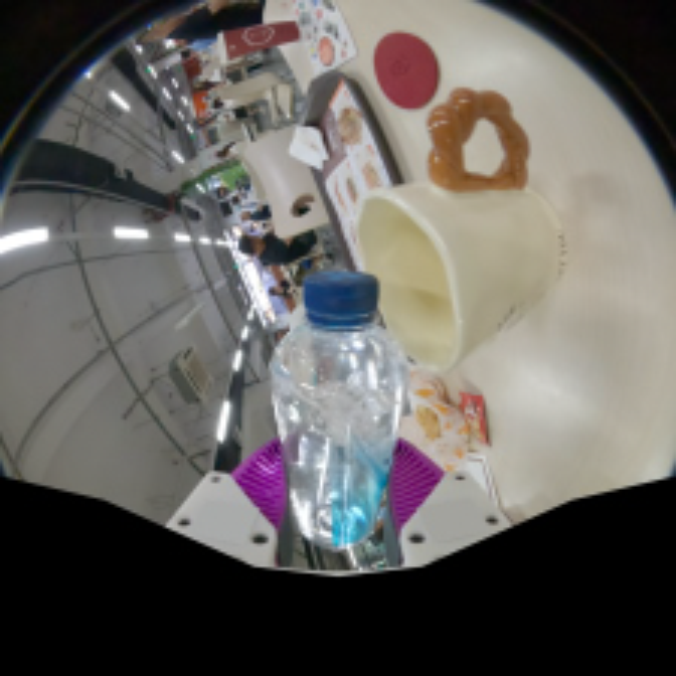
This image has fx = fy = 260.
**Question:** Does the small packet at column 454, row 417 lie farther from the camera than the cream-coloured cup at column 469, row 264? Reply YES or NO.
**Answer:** YES

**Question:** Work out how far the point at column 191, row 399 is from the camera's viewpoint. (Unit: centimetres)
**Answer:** 374.5 cm

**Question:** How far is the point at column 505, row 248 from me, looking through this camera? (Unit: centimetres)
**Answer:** 8.0 cm

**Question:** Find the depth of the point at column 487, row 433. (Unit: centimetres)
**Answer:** 27.0 cm

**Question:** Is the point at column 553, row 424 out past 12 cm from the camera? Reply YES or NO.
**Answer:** YES

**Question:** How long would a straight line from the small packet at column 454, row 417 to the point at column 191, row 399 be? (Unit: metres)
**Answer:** 4.388 m

